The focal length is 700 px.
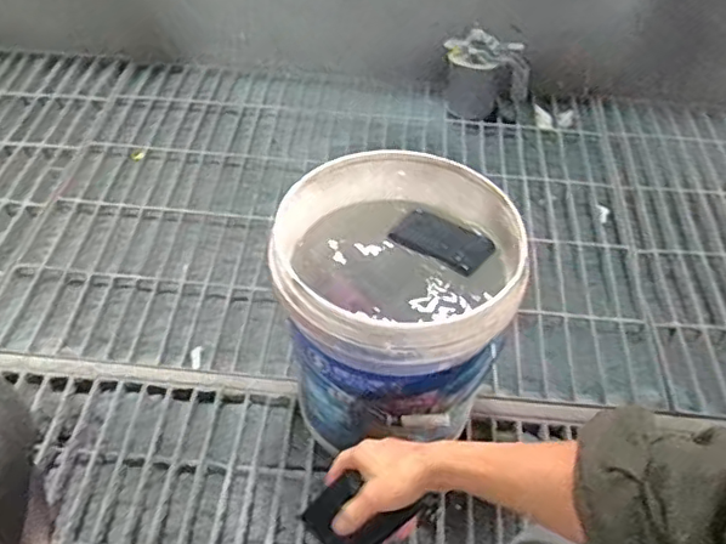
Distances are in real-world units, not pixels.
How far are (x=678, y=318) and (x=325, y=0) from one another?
0.946 metres

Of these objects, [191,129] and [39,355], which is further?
[191,129]

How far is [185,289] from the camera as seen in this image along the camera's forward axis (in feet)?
4.000

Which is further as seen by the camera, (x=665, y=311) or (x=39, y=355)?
(x=665, y=311)

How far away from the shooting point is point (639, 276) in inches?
50.60

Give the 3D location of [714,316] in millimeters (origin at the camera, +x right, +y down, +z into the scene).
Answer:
(618, 78, 1224)

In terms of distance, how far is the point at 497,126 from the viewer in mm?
1524

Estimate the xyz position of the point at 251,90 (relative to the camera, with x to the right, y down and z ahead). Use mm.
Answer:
(-250, -408, 1566)

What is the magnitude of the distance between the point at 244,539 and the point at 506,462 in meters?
0.533

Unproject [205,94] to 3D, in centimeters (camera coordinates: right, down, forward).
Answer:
(-35.2, -39.8, 155.8)

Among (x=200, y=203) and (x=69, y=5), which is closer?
(x=200, y=203)

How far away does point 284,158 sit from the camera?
1.448 meters

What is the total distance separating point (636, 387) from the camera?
44.07 inches

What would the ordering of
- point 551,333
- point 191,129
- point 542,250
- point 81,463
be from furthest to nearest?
point 191,129 > point 542,250 > point 551,333 > point 81,463

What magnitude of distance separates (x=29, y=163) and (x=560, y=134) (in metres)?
1.117

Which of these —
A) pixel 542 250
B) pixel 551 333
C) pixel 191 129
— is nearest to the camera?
pixel 551 333

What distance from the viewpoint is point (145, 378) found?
1086mm

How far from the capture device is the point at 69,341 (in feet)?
3.694

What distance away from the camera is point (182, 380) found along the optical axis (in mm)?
1085

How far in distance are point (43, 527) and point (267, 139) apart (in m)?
1.036

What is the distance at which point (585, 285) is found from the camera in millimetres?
1263

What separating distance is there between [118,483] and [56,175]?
26.79 inches

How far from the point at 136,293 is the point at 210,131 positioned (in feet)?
1.457
